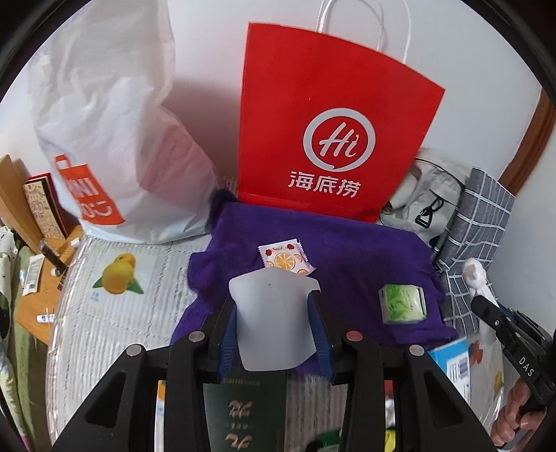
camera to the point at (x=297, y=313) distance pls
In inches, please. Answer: It's 4.4 inches away.
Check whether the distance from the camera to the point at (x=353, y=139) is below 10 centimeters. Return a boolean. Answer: false
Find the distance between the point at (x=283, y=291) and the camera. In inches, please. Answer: Its depth is about 4.3 inches.
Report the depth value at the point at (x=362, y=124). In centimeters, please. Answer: Close to 19.6 centimeters.
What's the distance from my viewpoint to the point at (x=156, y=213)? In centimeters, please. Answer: Roughly 21.3 centimeters from the viewpoint.
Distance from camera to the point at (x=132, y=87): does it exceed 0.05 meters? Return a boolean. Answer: true
